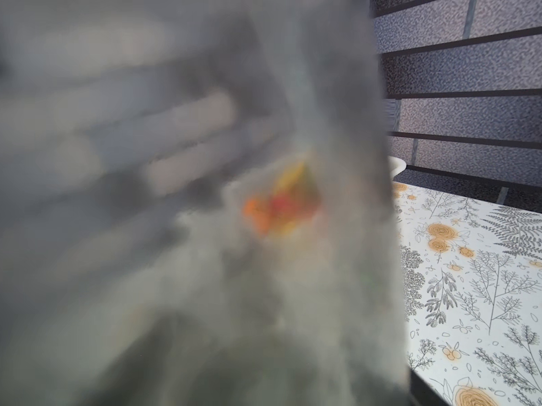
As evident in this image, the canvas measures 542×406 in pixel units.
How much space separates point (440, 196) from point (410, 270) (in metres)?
0.24

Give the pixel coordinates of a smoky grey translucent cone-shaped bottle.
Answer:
(173,210)

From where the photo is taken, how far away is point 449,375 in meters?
0.28

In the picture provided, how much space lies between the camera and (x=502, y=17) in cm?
43.4

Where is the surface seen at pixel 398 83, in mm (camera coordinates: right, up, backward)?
(315, 281, -591)

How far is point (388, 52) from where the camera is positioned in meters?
0.58

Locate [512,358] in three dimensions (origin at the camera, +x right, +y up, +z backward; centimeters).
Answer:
(27.6, -16.8, -28.3)

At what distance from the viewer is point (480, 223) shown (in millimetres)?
463

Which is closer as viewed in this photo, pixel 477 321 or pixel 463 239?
pixel 477 321

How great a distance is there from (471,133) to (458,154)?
4.9 cm

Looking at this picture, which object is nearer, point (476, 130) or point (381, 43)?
point (476, 130)

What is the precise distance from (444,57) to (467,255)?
0.39 meters

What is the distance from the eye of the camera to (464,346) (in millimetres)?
299

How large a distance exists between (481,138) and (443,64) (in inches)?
6.71

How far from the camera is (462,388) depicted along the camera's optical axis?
10.53 inches

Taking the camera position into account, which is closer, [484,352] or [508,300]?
[484,352]

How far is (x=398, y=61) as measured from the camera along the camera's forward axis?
1.875 feet

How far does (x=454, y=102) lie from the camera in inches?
20.93
